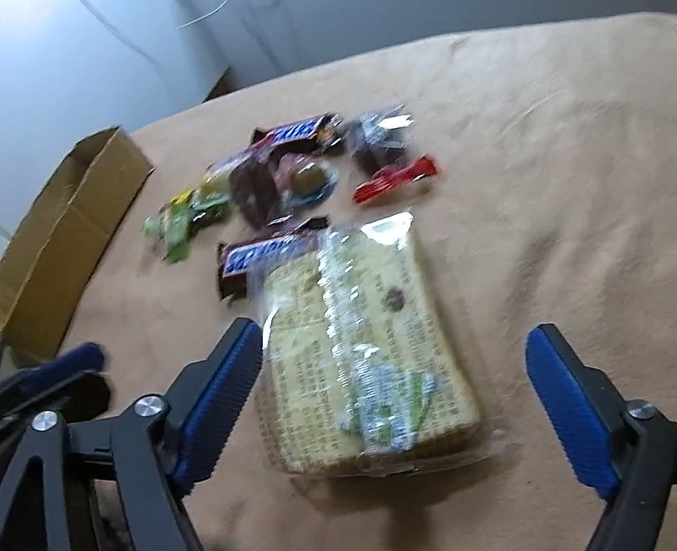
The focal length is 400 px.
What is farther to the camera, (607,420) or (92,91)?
(92,91)

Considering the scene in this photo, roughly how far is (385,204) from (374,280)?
7.5 centimetres

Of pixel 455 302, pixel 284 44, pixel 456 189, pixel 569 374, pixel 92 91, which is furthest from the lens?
pixel 284 44

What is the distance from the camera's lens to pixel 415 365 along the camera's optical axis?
0.140 metres

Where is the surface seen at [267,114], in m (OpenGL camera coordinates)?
(-0.069, 0.144, -0.340)

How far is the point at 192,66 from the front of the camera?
0.733 meters

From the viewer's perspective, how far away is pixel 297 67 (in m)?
0.802

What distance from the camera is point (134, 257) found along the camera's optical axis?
12.63 inches

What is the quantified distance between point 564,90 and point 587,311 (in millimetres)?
150

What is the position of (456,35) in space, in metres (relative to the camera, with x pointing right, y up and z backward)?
(0.096, 0.201, -0.280)

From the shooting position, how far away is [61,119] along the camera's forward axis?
1.620 feet

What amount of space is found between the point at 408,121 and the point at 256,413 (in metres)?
0.203

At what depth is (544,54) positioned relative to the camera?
225 mm

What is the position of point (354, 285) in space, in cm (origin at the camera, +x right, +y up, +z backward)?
(0.7, -0.4, -16.4)

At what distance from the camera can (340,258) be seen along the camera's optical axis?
174 millimetres

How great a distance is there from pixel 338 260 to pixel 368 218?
0.191 feet

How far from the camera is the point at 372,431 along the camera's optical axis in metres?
0.131

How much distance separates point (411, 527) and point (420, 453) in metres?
0.040

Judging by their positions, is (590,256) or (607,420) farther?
(590,256)

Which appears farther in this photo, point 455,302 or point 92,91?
point 92,91

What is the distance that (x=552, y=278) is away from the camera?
0.156m

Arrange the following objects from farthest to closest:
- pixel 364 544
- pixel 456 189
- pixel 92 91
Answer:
pixel 92 91 → pixel 456 189 → pixel 364 544

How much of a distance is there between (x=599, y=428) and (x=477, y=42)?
30.1cm
